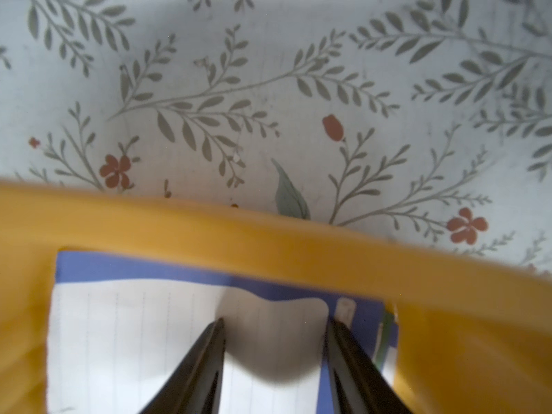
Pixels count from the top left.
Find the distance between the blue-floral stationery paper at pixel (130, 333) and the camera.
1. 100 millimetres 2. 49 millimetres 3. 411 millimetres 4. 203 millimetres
1. 100 millimetres

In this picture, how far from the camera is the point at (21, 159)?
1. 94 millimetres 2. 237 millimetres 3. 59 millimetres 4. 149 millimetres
1. 94 millimetres

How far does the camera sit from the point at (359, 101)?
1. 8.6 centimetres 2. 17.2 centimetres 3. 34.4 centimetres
1. 8.6 centimetres

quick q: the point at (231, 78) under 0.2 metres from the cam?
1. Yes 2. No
1. Yes

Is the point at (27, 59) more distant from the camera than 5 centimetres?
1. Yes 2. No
1. Yes

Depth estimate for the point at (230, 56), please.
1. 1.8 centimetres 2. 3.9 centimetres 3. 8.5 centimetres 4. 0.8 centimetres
3. 8.5 centimetres

